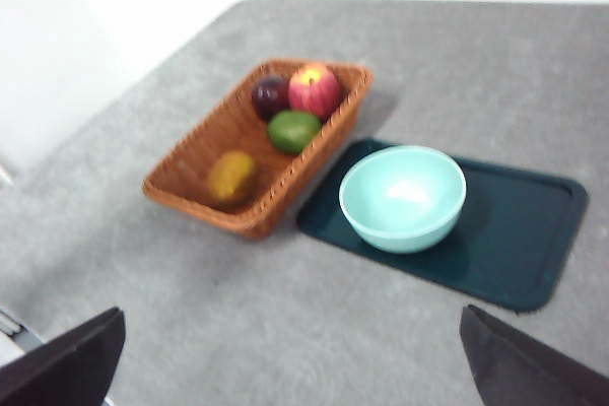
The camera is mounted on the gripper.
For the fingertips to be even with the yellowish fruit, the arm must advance 16.4 inches.
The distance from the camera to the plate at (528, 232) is 17.3 inches.
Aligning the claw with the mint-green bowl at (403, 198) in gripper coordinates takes 4.7 inches right and 3.7 inches down.
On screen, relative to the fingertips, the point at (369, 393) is lower.
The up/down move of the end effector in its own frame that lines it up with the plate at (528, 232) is 4.2 inches down.
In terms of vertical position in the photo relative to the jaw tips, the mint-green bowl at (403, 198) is further up.
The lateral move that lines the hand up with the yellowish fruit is 2.8 inches left.
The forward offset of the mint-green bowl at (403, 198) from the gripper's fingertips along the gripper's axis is 14.3 inches.
